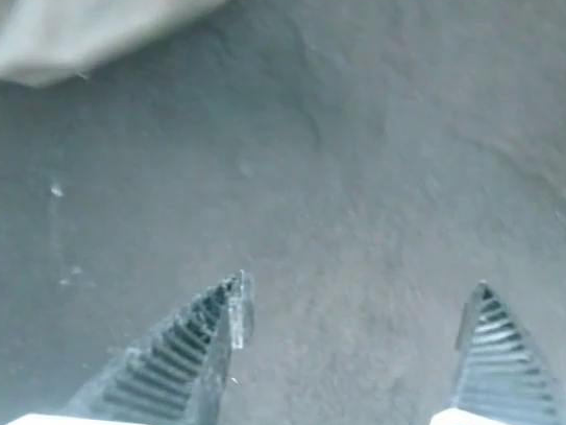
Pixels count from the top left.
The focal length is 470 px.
How far does the camera sit from the spot at <152, 145>?
(1) 40 mm
(2) 85 mm
(3) 180 mm
Answer: 3
Tell me the distance from the camera to the spot at <293, 225>.
(1) 769 mm
(2) 477 mm
(3) 296 mm
(4) 184 mm
Answer: 4
Guess how far the spot at <73, 314> is from the lens.
(1) 510 mm
(2) 306 mm
(3) 184 mm
(4) 110 mm
Answer: 3
how far the spot at <65, 154> from the spot at <293, 225>
(1) 90 mm
(2) 58 mm
(3) 222 mm
(4) 142 mm
Answer: 1
If I'm looking through this camera, how far away is the spot at <113, 307>?
(1) 184 mm
(2) 86 mm
Answer: 1
